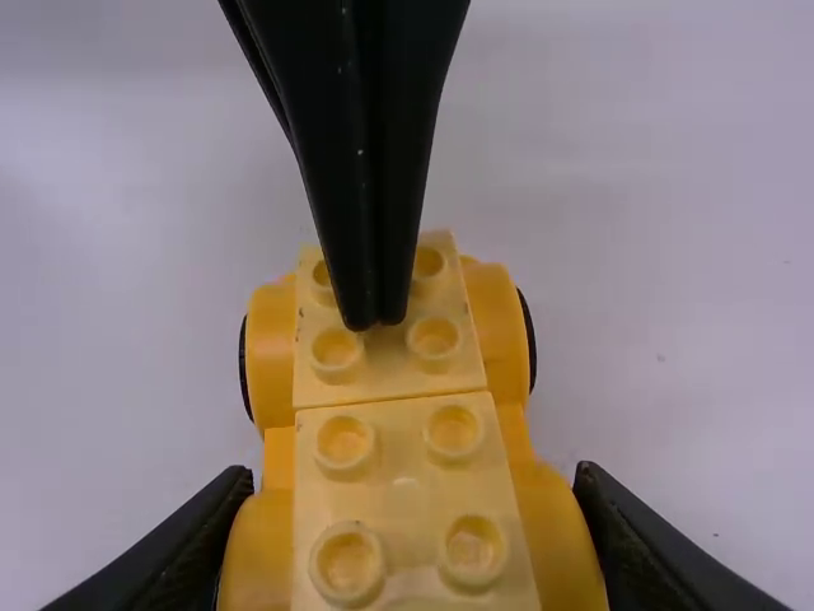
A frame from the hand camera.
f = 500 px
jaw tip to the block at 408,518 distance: 1 in.
